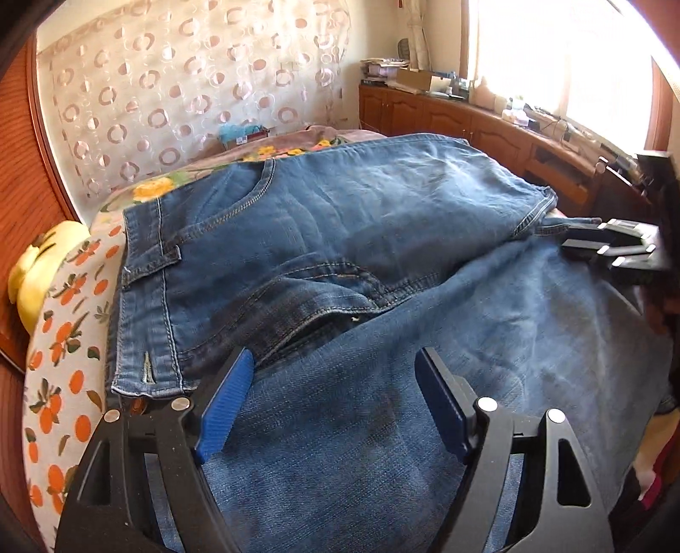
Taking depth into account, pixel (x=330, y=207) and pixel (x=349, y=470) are 7.4 inches apart.
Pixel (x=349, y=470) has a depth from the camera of 3.5 inches.
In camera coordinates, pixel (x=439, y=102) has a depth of 46.6 inches.
